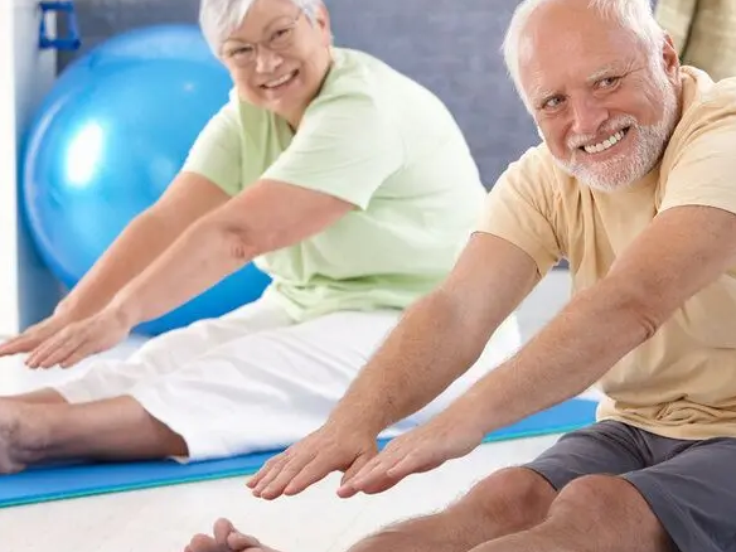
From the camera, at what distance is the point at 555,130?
2.19 meters

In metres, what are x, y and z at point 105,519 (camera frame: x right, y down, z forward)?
(-0.43, 0.40, 2.89)

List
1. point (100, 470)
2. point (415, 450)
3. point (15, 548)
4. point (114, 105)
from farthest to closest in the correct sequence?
point (114, 105) > point (100, 470) > point (15, 548) > point (415, 450)

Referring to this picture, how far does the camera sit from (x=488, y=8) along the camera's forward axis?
5.55m

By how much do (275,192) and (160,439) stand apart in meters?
0.52

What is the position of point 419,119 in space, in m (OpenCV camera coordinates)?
(0.10, -0.31, 3.50)

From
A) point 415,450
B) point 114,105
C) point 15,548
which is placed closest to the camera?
point 415,450

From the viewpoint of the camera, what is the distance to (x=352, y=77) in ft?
11.2

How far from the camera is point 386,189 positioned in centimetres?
347

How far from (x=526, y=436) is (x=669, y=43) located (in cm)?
149

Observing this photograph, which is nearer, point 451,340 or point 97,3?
point 451,340

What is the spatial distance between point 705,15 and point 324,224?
5.62 feet

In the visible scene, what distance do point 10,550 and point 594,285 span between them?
113 centimetres

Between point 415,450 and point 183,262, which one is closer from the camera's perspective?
point 415,450

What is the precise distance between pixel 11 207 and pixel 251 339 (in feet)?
6.75

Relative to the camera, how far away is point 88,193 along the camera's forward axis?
4906 mm

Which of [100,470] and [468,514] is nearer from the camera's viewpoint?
[468,514]

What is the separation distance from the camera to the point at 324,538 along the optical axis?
2.78 meters

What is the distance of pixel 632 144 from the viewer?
218 centimetres

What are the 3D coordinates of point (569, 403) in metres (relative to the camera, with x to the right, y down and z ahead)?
(0.45, 0.29, 3.96)

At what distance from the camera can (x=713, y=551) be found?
2101 millimetres

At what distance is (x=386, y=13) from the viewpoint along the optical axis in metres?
5.59

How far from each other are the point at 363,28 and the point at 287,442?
241 centimetres
